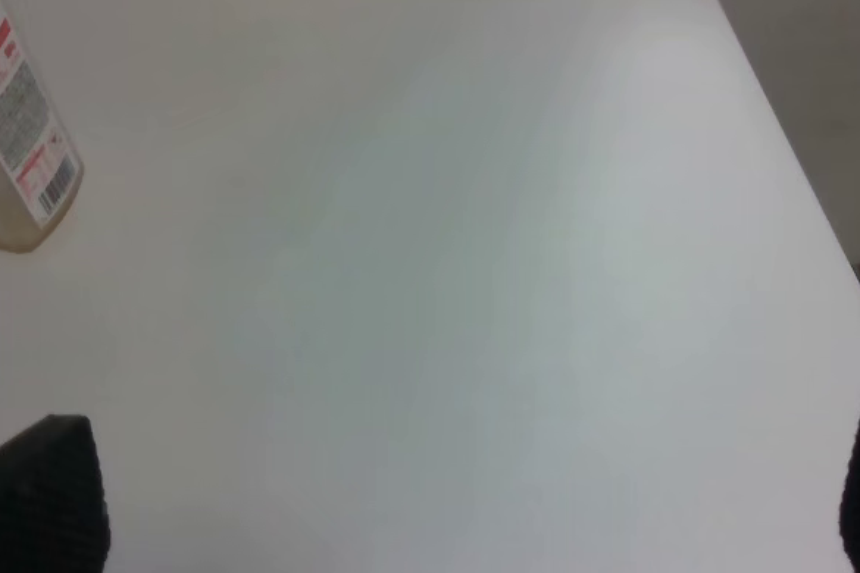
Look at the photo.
Is the bottle near (22, 135) sitting left or right of the fingertips? Answer in a sentence.
=> Horizontally, the bottle near (22, 135) is offset from the gripper to the left.
Say the depth of the bottle near (22, 135). I need it in millimetres. Answer in a sentence.
=> From the lens, the bottle near (22, 135) is about 387 mm away.
